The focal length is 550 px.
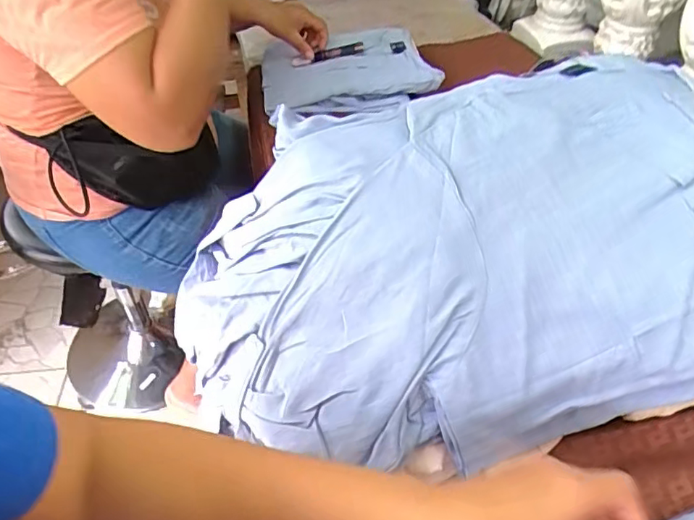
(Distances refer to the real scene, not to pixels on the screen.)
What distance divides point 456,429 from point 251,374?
6.83 inches

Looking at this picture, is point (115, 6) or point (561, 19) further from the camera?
point (561, 19)

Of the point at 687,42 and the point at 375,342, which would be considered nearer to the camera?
the point at 375,342

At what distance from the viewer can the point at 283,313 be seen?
1.461 feet

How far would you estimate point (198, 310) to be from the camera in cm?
48.1

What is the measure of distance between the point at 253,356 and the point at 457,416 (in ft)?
0.578

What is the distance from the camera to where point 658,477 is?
44.8 centimetres

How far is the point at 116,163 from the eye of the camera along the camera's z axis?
2.550ft

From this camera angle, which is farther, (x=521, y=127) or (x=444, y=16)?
(x=444, y=16)

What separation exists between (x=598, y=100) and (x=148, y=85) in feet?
1.530

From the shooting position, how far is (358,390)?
415 millimetres

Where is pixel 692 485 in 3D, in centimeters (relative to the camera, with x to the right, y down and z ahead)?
(28.3, 18.4, 44.6)

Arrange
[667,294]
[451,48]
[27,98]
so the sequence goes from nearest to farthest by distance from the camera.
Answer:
[667,294] < [27,98] < [451,48]

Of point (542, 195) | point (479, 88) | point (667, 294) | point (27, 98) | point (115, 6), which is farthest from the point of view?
point (27, 98)

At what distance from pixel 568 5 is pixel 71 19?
91.0 cm

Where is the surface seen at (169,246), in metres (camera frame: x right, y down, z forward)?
(-0.278, -0.021, 0.858)

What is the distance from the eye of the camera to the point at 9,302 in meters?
1.445

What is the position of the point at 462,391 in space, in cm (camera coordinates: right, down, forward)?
(8.5, 9.6, 40.0)

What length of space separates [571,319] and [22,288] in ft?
4.807

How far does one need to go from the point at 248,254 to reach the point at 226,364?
0.099m

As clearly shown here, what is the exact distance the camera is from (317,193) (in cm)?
45.7

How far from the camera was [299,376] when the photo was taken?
436 mm

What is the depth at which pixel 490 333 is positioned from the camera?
401mm
